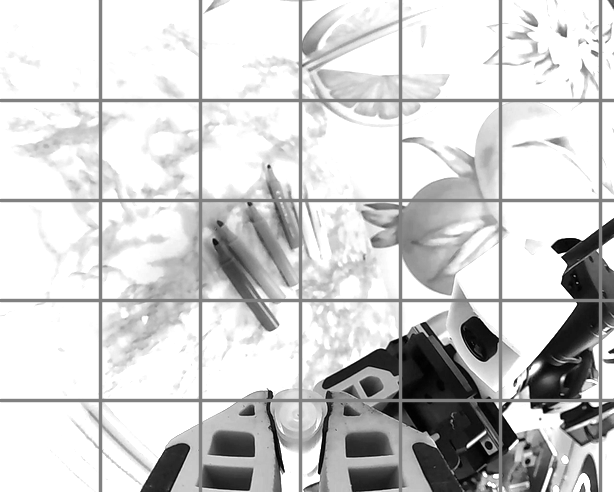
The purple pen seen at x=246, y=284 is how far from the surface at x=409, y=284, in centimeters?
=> Around 50.8 centimeters.
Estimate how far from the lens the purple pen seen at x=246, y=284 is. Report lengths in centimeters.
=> The purple pen seen at x=246, y=284 sits about 32.7 centimeters away.
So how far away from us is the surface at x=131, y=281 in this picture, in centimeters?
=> 23.0 centimeters or so.
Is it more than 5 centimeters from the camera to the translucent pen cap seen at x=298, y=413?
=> Yes
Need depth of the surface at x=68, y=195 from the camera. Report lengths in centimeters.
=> It's 19.5 centimeters away.
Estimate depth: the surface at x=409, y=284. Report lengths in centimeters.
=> Roughly 72.5 centimeters.
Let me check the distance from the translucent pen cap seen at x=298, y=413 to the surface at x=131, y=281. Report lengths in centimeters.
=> approx 20.5 centimeters
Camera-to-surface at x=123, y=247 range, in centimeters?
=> Its depth is about 23.1 centimeters.
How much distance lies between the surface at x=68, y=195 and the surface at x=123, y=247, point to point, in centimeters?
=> Close to 6.4 centimeters.
